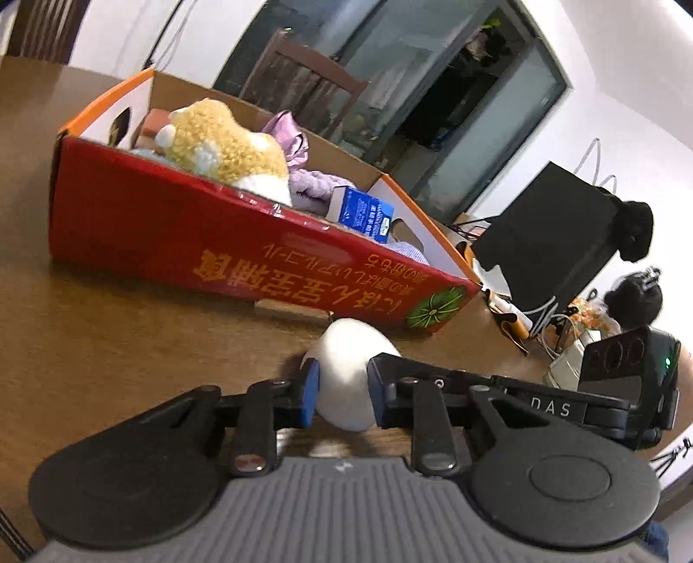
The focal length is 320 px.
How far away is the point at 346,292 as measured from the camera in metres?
0.213

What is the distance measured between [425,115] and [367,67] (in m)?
0.662

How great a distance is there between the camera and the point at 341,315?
231mm

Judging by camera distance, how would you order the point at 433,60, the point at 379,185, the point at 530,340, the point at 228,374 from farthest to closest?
the point at 433,60 > the point at 530,340 > the point at 379,185 > the point at 228,374

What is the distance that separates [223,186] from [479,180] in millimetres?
2888

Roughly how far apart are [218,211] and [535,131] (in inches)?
119.33

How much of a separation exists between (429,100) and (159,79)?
7.700ft

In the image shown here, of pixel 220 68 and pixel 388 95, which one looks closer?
pixel 220 68

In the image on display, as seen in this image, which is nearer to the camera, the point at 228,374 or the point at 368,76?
the point at 228,374

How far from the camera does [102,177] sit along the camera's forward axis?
0.100m

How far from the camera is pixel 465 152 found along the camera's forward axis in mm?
2322

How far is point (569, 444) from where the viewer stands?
0.056 m

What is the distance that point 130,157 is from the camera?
0.337ft

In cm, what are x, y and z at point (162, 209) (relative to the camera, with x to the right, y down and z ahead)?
(-8.1, -3.6, 12.4)

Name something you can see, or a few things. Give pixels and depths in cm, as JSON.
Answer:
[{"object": "short wooden stick", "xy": [289, 312], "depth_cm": 20.8}, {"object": "black case", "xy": [549, 234], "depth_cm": 57.7}, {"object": "red cardboard box", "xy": [173, 234], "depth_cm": 13.6}, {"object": "blue tissue pack", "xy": [364, 214], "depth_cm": 32.2}, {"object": "brown table", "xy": [108, 338], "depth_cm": 11.7}, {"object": "yellow plush toy", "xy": [224, 143], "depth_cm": 18.9}]

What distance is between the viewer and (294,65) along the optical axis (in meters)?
0.951

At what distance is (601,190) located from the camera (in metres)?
0.498

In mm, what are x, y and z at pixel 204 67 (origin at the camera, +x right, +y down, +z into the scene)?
(-736, -1172, 1285)
